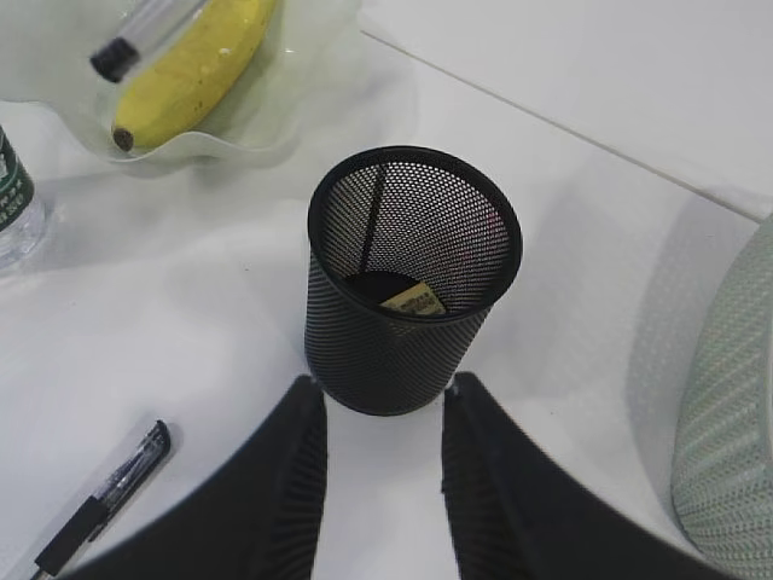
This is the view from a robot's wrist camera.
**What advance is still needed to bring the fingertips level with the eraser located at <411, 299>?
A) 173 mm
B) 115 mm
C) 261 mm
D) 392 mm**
A

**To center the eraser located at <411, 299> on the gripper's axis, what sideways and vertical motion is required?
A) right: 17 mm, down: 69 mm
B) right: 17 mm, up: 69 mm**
A

